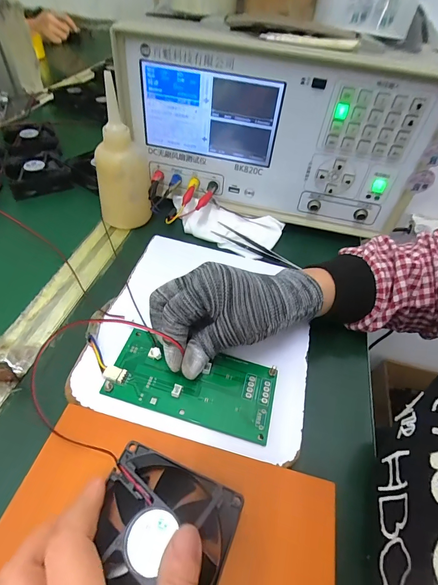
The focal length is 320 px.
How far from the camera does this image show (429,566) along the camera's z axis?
155mm

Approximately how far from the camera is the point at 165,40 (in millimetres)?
322

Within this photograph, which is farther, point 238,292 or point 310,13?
point 310,13

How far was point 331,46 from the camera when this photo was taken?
0.308 m

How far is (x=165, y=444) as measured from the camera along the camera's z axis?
23.2cm

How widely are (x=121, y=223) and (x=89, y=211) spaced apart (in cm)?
8.5

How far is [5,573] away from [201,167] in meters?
0.399

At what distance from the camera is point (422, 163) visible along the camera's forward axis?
342 mm

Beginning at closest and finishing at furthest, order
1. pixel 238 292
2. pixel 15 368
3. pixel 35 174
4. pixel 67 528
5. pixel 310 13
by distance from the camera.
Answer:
pixel 67 528 < pixel 238 292 < pixel 15 368 < pixel 310 13 < pixel 35 174

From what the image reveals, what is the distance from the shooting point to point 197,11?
0.356 meters

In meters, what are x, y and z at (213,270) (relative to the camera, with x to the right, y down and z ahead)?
(-0.004, -0.016, 0.244)

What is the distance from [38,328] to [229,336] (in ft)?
0.622

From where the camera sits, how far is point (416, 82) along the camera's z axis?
0.299 metres

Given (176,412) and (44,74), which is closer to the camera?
(176,412)

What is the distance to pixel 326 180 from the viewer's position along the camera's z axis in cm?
38.4

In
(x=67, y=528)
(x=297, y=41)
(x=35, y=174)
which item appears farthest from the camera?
(x=35, y=174)

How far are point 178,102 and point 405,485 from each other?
1.323 ft

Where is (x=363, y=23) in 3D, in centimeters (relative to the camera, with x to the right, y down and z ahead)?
(15.0, -27.9, 33.5)

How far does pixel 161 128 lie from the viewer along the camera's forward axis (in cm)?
38.9

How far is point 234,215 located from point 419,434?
309 mm

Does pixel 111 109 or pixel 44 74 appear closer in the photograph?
pixel 111 109

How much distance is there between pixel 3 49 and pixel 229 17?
45.7 cm

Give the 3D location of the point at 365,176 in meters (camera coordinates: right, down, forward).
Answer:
(0.169, -0.133, 0.371)
